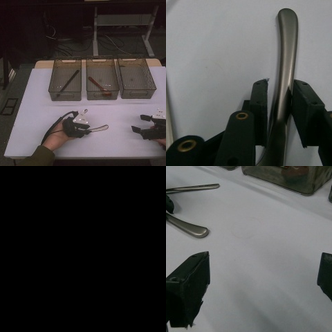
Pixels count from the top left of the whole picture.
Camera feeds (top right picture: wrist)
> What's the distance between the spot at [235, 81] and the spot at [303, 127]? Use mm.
roughly 66mm
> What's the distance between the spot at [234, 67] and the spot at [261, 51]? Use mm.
roughly 26mm
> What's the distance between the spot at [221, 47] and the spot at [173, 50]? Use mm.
roughly 43mm
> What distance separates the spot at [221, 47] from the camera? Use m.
roughly 0.136m
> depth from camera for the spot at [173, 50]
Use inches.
roughly 5.5in
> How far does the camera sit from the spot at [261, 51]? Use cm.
roughly 13.0cm
